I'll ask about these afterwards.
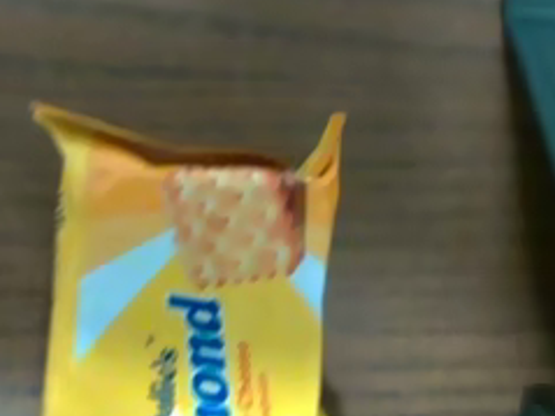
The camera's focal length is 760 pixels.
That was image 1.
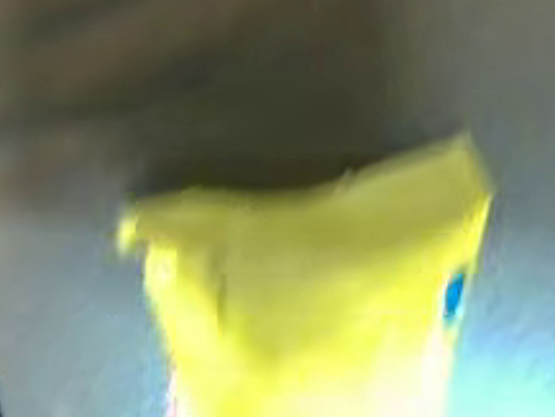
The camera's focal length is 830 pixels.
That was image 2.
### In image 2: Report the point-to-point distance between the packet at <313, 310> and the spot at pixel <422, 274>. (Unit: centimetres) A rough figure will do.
2 centimetres.

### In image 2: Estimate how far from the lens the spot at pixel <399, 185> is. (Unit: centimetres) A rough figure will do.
15 centimetres.

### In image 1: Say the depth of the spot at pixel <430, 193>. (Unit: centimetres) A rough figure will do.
17 centimetres.

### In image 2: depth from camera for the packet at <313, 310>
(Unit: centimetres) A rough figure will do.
14 centimetres.

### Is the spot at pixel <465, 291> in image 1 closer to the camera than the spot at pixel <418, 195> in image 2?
No.

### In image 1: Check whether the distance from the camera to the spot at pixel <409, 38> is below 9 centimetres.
No.

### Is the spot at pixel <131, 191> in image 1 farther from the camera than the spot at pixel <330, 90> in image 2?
No.

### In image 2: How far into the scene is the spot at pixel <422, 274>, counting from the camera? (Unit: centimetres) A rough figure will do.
14 centimetres.

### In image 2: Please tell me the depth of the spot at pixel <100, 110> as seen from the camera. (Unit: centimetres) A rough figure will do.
16 centimetres.

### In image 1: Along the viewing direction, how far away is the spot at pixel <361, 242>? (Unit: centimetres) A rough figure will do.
17 centimetres.

